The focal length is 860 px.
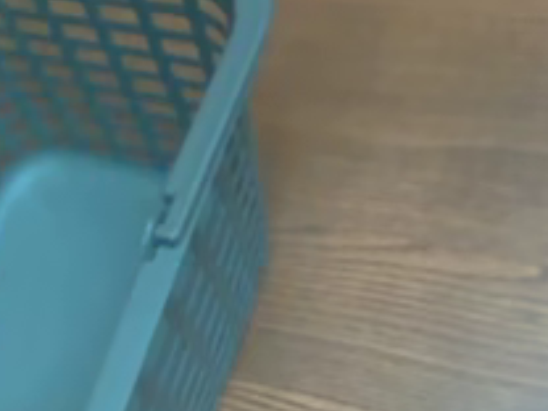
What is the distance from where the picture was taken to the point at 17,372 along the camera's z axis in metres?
0.62

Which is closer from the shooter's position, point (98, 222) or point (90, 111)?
point (90, 111)

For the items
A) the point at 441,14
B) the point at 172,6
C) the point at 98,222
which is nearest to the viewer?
the point at 172,6

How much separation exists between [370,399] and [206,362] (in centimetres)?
13.8

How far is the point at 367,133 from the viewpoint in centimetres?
67.2

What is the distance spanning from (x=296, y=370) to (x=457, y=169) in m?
0.19

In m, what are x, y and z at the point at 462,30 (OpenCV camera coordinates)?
(0.148, -0.141, 0.698)

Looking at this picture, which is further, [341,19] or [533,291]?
[341,19]

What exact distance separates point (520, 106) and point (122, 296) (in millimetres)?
328

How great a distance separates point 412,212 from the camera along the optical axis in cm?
63.7

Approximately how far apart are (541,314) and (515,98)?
0.17m

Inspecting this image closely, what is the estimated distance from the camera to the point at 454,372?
1.905ft

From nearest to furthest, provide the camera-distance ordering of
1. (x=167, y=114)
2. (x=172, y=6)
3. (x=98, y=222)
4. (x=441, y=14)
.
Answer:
(x=172, y=6) < (x=167, y=114) < (x=98, y=222) < (x=441, y=14)

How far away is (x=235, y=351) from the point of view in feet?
1.94

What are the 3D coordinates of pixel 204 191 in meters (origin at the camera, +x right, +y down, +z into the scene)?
(-0.030, -0.006, 0.358)

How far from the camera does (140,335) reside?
0.34 meters

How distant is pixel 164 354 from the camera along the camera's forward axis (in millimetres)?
402

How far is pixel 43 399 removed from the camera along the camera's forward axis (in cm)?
61.2

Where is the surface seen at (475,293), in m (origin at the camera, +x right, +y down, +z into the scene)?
(0.134, 0.059, 0.602)

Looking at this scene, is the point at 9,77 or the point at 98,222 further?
the point at 98,222

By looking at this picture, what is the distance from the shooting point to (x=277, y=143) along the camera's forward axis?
2.239 feet

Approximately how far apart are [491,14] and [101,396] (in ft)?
1.63

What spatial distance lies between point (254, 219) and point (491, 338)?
17.9cm
